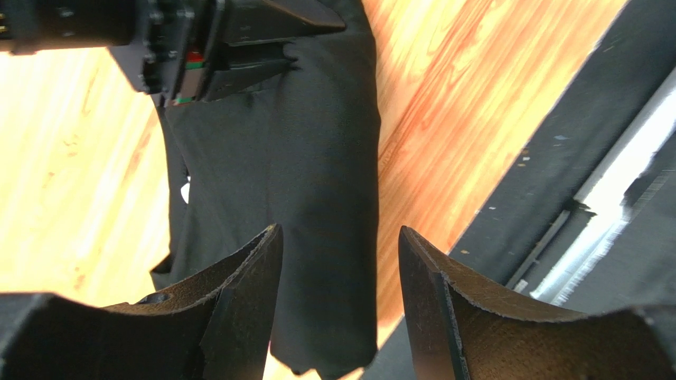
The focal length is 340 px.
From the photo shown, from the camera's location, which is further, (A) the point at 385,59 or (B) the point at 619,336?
(A) the point at 385,59

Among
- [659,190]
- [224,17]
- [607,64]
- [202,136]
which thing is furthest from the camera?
[202,136]

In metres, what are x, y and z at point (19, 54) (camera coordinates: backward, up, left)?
(-0.125, 0.051, 0.118)

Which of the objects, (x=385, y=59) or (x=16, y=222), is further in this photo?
(x=16, y=222)

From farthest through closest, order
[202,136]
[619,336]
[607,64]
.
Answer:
[202,136] → [607,64] → [619,336]

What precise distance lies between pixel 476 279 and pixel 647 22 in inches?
7.36

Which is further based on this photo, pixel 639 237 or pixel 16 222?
pixel 16 222

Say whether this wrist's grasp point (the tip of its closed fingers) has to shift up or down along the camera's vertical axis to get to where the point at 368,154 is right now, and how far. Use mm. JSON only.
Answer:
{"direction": "up", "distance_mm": 42}

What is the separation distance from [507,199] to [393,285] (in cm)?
8.7

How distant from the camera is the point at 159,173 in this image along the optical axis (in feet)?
0.989

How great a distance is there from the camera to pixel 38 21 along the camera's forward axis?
0.117 m

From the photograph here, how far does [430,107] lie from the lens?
208 mm

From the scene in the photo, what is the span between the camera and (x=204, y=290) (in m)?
0.080

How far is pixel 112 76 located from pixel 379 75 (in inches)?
10.74

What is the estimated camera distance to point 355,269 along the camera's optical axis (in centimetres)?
20.8

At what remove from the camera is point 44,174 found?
374 mm

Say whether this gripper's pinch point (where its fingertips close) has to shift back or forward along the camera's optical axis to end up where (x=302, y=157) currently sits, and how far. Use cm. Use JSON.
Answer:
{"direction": "forward", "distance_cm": 5.3}

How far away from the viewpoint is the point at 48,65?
1.225ft

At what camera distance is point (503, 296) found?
0.079 metres

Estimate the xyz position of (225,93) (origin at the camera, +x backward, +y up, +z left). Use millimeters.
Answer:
(-180, 53, 62)

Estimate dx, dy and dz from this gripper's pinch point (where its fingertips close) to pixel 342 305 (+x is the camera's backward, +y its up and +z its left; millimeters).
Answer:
(-58, -49, -1)

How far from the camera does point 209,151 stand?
27.2 centimetres

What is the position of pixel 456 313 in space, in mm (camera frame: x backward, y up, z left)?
(-76, -27, -25)

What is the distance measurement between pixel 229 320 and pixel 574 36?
211 mm

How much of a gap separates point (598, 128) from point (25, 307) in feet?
0.777

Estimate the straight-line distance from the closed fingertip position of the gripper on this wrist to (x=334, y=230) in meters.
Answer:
0.055

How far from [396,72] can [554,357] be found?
0.197 meters
